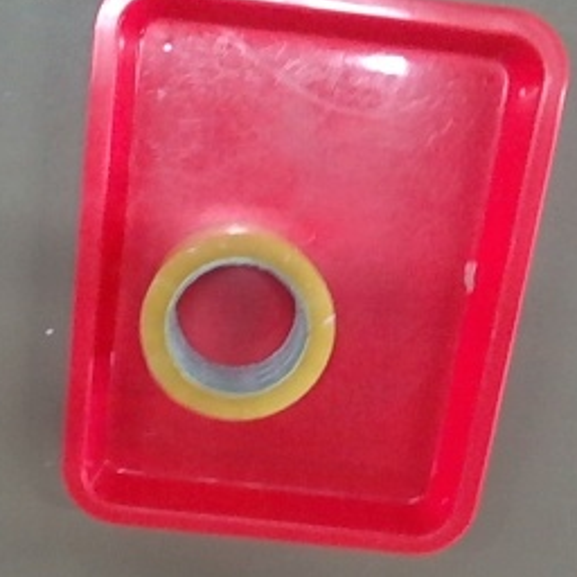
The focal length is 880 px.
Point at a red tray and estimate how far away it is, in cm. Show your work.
Position in the image: (352, 134)
Edges: (79, 238), (522, 289)
Size in the image = sqrt((522 - 79)^2 + (289 - 238)^2) = 446 px
True size: about 26.4 cm
Depth = focal length * true size / size in the image = 880 * 26.4 / 446 = 52.1 cm
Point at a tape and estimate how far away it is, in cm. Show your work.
Position in the image: (237, 393)
Edges: (140, 323), (334, 323)
Size in the image = 334 - 140 = 194 px
True size: about 11.1 cm
Depth = focal length * true size / size in the image = 880 * 11.1 / 194 = 50.4 cm
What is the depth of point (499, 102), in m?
0.512
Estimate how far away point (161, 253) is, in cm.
54.0
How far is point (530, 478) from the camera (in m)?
0.579
